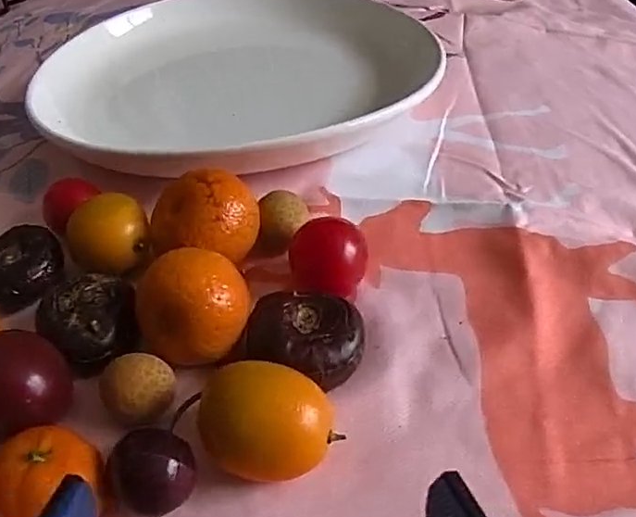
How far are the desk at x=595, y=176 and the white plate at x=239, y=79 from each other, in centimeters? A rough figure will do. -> Approximately 22 cm
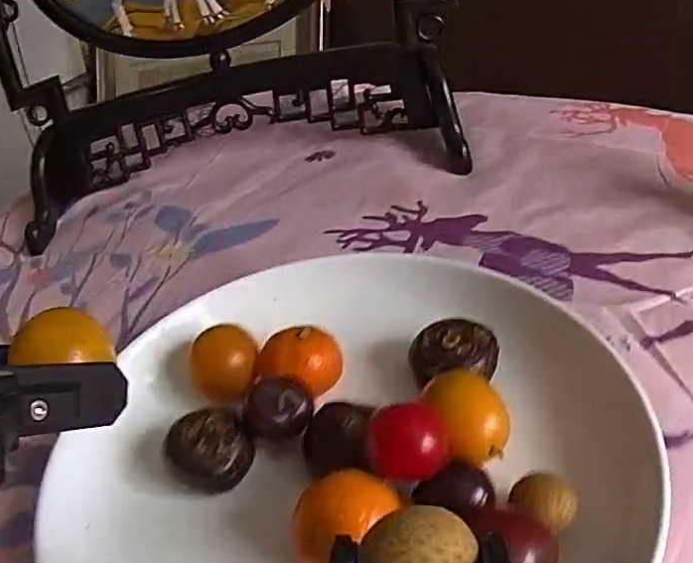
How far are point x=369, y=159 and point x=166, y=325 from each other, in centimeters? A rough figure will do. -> Approximately 26 cm
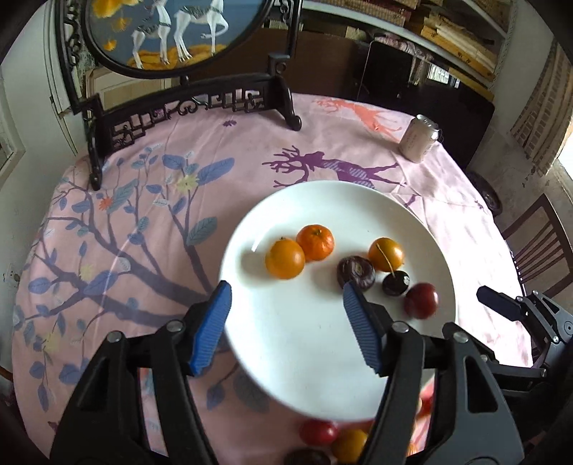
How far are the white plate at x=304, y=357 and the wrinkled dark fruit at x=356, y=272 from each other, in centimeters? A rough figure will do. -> Approximately 9 cm
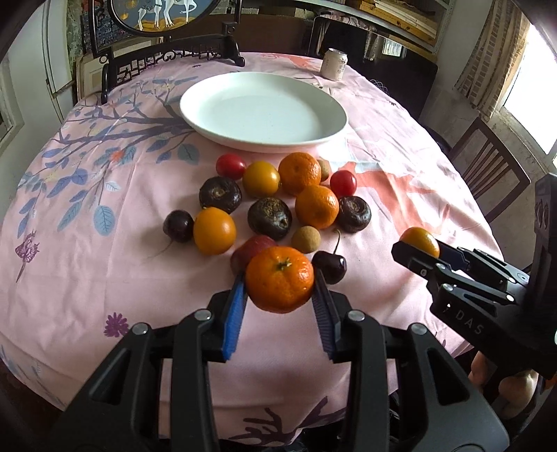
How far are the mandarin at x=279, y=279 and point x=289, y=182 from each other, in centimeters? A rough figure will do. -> Approximately 12 cm
